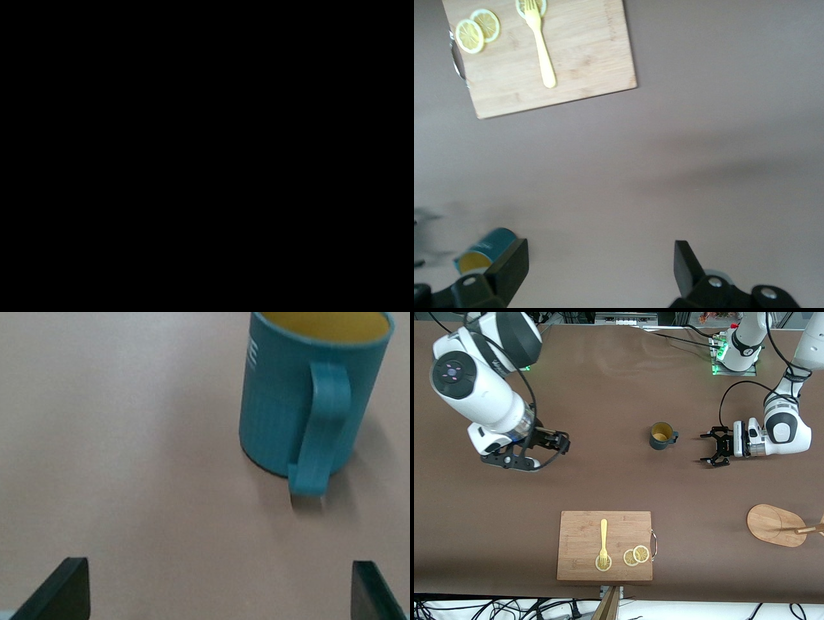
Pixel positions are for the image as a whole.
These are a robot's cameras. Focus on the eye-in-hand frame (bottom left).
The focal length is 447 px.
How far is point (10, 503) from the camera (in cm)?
22.8
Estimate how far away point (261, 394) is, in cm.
24.8
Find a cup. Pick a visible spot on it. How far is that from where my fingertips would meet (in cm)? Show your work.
Where the fingertips would meet: pixel (222, 568), depth ≈ 16.4 cm
Cup: pixel (310, 383), depth ≈ 22.8 cm
Forward = object depth - fingertip depth = 22.8 - 16.4 = 6.4 cm
Right of the fingertips ≈ 4.1 cm
Down from the fingertips ≈ -7.0 cm
Straight-line distance = √(forward² + right² + down²) = √(6.4² + 4.1² + (-7.0)²) = 10.3 cm
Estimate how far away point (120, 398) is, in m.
0.314
